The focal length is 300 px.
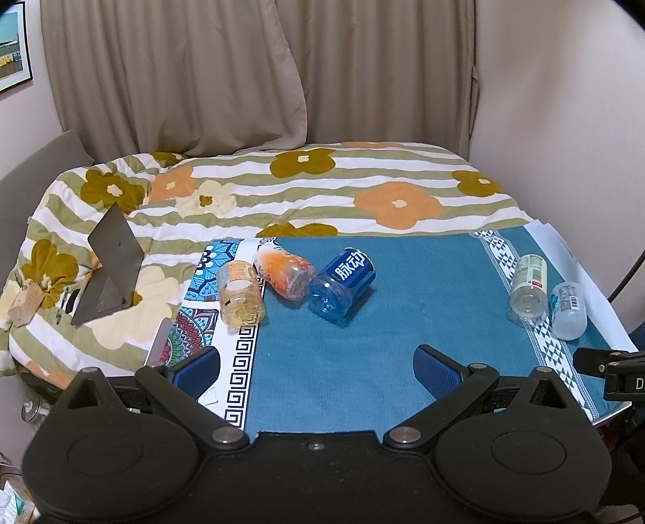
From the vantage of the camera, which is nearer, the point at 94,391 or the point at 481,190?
the point at 94,391

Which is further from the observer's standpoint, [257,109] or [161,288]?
[257,109]

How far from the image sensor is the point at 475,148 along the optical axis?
1306 mm

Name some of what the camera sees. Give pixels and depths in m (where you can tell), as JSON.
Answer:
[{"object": "blue-labelled clear cup", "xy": [342, 284]}, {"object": "teal-clothed worktop", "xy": [402, 323], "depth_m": 0.396}]

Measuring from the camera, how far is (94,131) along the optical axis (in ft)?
3.805

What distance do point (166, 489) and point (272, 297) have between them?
1.325ft

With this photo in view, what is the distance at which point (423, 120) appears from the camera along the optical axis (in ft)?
4.519

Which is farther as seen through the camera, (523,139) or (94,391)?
(523,139)

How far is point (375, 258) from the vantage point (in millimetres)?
493

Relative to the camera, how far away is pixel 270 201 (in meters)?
1.009

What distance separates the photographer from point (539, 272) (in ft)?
1.181

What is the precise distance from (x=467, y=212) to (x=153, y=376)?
99.9cm

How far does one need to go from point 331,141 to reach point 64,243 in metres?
1.323

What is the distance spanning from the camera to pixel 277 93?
46.22 inches

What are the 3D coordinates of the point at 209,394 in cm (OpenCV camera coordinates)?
(-13.1, 13.9, 33.3)

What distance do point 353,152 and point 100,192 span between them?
42.70 inches

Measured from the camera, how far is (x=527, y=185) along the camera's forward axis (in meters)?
0.980

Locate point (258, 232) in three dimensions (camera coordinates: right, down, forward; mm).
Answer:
(-176, -144, 892)
